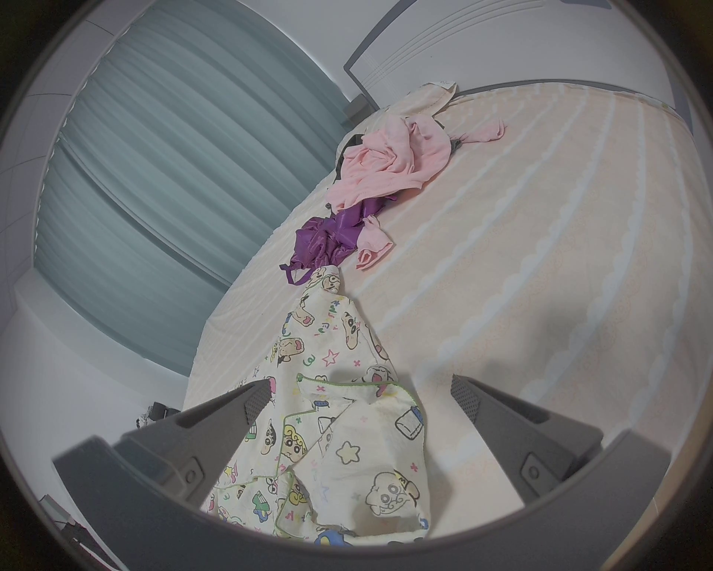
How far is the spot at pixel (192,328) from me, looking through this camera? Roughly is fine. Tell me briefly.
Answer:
Estimated at 1516 millimetres.
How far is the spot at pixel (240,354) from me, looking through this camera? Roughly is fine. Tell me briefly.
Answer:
Estimated at 469 millimetres.
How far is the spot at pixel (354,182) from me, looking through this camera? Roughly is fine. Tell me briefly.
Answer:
Estimated at 385 millimetres.
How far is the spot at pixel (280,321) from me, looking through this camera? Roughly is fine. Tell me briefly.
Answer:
Estimated at 403 millimetres.
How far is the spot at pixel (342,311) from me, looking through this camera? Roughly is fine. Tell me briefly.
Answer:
Estimated at 268 millimetres.
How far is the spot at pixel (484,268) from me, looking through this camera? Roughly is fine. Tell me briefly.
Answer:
Estimated at 180 millimetres.
